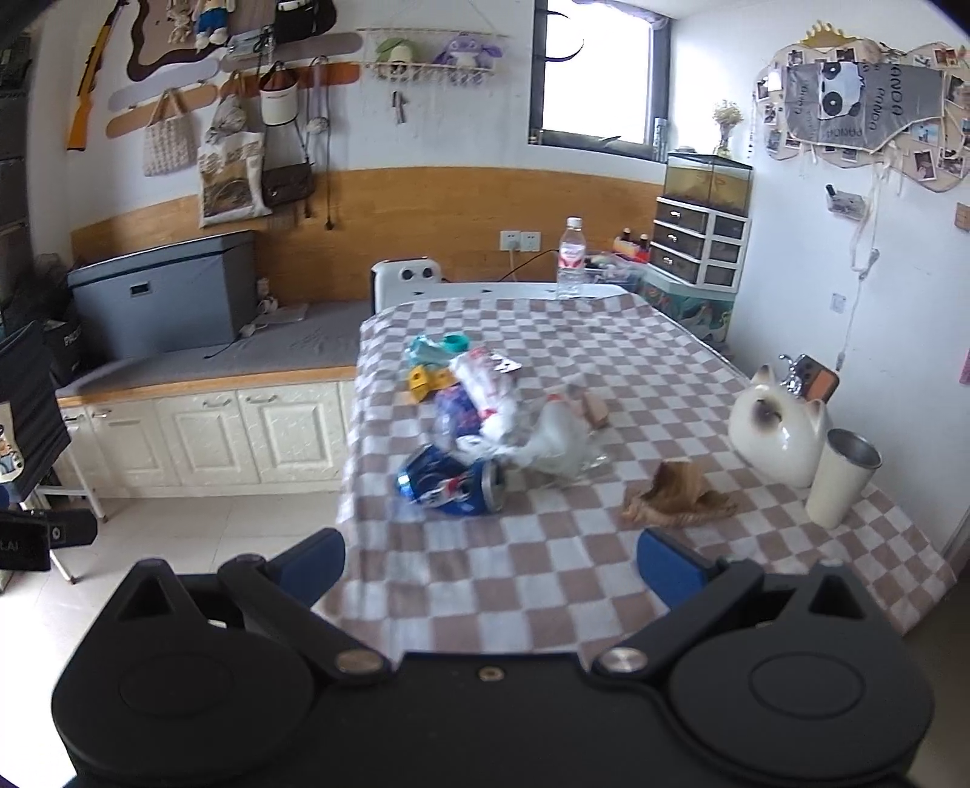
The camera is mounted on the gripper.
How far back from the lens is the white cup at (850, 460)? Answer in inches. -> Around 14.9 inches
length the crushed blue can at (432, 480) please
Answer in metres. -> Around 0.105 metres
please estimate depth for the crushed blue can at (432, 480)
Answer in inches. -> Around 17.7 inches
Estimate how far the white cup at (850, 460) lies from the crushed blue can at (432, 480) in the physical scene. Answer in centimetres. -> Around 45.4 centimetres
